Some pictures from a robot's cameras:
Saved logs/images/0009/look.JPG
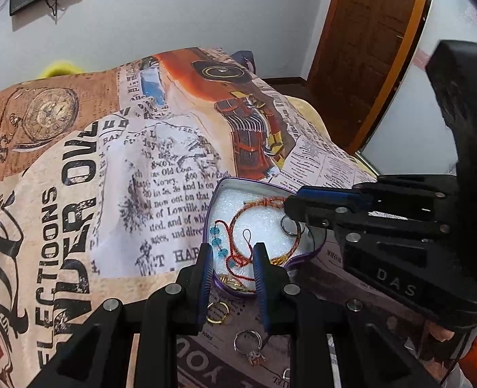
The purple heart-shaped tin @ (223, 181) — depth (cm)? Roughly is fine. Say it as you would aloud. eighteen centimetres
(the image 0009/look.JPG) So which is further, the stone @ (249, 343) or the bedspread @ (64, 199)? the bedspread
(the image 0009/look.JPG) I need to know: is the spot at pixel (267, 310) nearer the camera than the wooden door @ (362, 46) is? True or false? true
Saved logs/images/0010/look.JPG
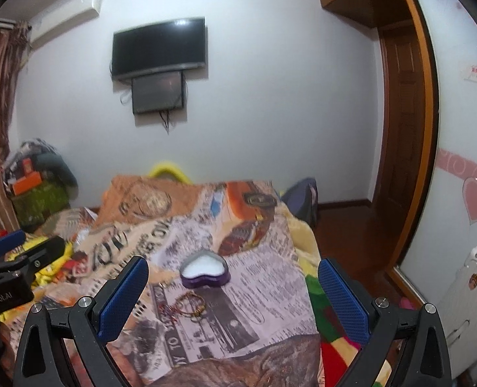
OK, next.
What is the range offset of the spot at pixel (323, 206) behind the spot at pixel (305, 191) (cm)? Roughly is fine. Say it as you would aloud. forty centimetres
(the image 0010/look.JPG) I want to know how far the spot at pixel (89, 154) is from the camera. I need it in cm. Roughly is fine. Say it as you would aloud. one hundred thirty-six centimetres
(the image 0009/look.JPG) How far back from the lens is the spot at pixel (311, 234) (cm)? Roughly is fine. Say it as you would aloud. sixteen centimetres
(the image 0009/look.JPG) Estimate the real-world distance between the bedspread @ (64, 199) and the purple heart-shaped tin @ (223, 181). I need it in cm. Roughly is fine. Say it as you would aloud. sixteen centimetres
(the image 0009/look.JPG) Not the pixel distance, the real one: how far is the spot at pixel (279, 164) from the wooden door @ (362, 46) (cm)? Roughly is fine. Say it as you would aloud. one hundred seventy-eight centimetres
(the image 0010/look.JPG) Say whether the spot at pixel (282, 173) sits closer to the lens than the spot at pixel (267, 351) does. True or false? false
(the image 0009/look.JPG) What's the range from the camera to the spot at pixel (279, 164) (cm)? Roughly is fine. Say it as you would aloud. twenty-four centimetres
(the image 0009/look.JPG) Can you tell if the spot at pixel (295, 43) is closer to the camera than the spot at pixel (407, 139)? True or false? false
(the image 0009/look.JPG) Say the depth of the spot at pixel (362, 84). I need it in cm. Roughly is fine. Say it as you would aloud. one hundred thirty-five centimetres
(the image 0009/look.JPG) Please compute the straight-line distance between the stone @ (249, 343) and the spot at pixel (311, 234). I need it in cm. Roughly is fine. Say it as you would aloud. ten centimetres
